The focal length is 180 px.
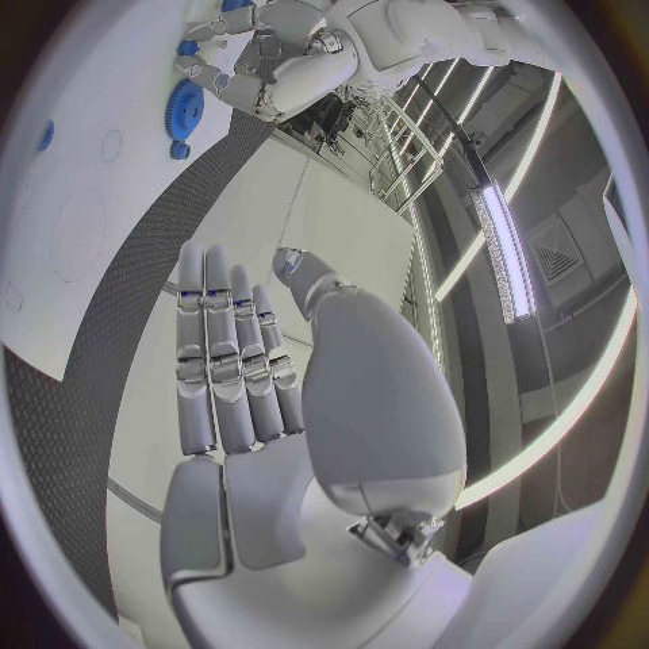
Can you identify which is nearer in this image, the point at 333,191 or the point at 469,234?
the point at 333,191

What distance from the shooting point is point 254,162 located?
2.895ft

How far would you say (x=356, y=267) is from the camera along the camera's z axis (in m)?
1.05

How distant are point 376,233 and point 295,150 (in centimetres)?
68.0

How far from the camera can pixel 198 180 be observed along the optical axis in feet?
0.73

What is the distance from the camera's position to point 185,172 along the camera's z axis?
0.18 meters

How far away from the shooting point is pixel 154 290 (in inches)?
8.28

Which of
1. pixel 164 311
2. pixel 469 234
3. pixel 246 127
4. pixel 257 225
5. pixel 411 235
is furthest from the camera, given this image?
pixel 469 234

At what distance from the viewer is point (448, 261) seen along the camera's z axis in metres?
1.99

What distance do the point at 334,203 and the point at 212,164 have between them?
2.936 feet

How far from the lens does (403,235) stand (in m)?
1.17

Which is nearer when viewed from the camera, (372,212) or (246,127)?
(246,127)

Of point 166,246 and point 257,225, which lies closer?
point 166,246

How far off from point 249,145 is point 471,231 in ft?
8.20

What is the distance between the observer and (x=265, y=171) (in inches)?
35.52

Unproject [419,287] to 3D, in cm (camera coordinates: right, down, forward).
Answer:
(130.2, -37.3, 210.1)

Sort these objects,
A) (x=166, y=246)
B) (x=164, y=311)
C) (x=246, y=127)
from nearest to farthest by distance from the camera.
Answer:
(x=166, y=246) → (x=246, y=127) → (x=164, y=311)

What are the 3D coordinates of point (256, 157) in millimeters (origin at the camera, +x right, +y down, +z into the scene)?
(-372, -801, 883)

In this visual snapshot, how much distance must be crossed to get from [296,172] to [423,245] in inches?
72.32

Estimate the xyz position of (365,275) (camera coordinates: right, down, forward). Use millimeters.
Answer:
(289, -236, 1068)

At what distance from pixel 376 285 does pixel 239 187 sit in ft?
3.08

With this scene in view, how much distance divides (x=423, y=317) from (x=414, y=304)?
0.565ft

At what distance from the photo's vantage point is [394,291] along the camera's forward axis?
3.720 ft
